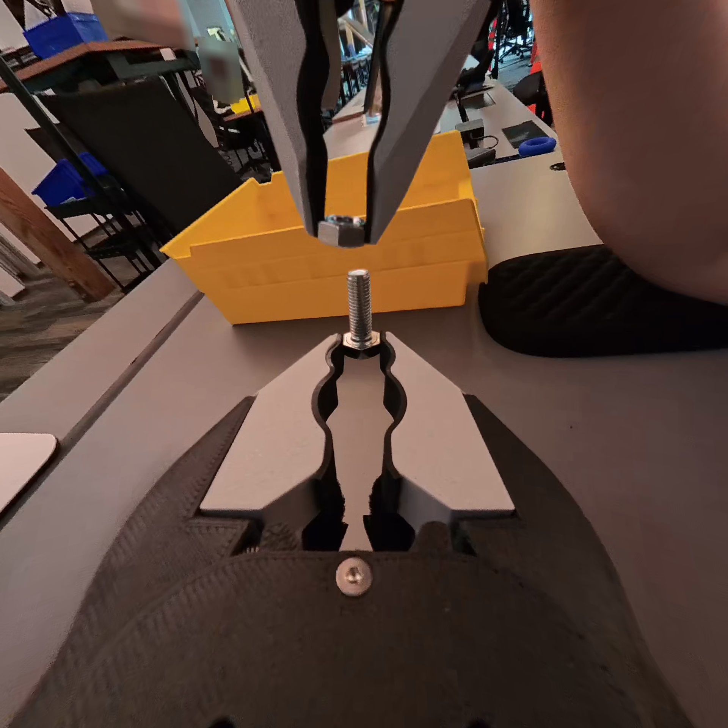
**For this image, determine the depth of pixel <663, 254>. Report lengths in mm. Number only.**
197

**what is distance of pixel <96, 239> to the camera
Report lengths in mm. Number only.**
3983

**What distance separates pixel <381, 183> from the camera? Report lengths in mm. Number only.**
96

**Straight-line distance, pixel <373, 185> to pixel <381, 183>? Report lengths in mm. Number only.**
3

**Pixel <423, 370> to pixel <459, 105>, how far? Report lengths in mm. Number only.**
1421

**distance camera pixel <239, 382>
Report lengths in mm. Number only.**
288

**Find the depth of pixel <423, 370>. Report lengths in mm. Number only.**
107

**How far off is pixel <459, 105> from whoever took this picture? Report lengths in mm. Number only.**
1115

